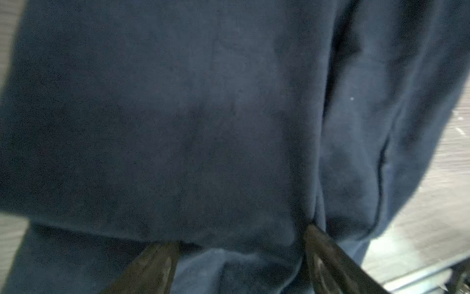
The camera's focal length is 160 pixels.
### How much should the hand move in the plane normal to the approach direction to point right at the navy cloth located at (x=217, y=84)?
Shift 0.9 cm to the left and 7.5 cm up.

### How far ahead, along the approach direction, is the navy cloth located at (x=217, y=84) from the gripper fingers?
About 2.5 cm along the axis.

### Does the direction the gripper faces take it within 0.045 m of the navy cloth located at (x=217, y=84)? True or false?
False

